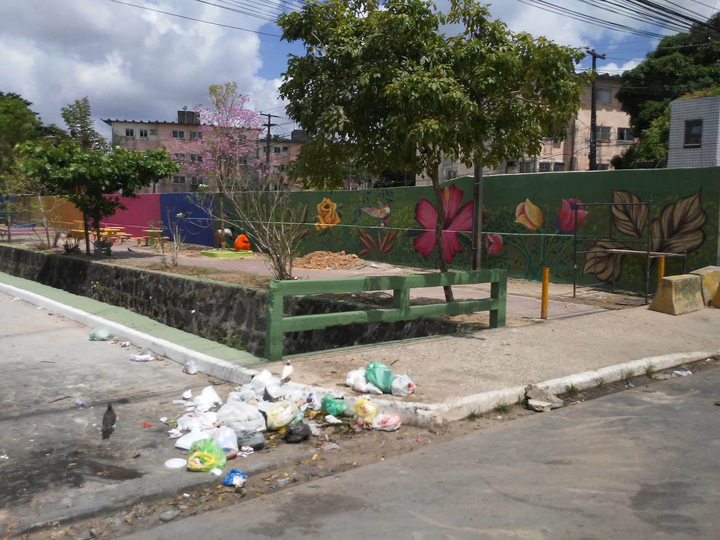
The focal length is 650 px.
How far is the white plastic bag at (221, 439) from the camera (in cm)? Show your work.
Edges: (215, 428), (237, 453)
Physical size ≈ 27.3 cm
Apparent size = √((237 - 215)² + (453 - 428)²) = 33 px
Distance from the camera = focal length × physical size / apparent size = 650 × 27.3 / 33 = 537.7 cm
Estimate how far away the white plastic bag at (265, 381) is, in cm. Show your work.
Edges: (250, 381), (279, 381)
Physical size ≈ 28.4 cm
Apparent size = 279 - 250 = 29 px
Distance from the camera = focal length × physical size / apparent size = 650 × 28.4 / 29 = 636.6 cm
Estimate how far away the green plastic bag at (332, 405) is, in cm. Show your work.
Edges: (321, 405), (347, 405)
Physical size ≈ 24.2 cm
Apparent size = 347 - 321 = 26 px
Distance from the camera = focal length × physical size / apparent size = 650 × 24.2 / 26 = 605.0 cm
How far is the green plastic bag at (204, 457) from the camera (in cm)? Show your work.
Edges: (187, 458), (226, 458)
Physical size ≈ 29.6 cm
Apparent size = 226 - 187 = 39 px
Distance from the camera = focal length × physical size / apparent size = 650 × 29.6 / 39 = 493.3 cm
